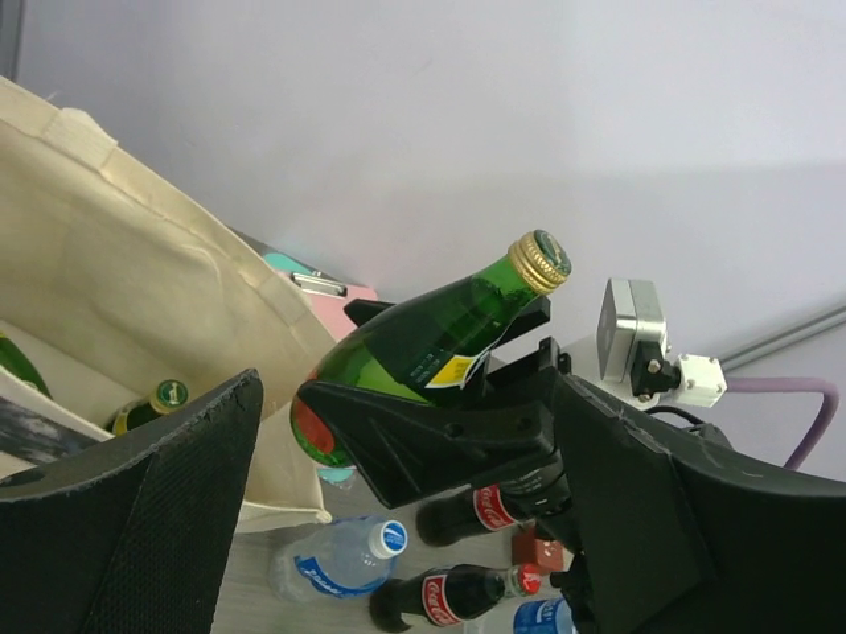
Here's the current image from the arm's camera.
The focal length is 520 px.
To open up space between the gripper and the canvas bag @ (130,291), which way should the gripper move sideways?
right
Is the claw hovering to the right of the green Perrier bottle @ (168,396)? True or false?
True.
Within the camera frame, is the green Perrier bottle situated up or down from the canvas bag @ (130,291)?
down
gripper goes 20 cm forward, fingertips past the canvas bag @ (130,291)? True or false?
False.
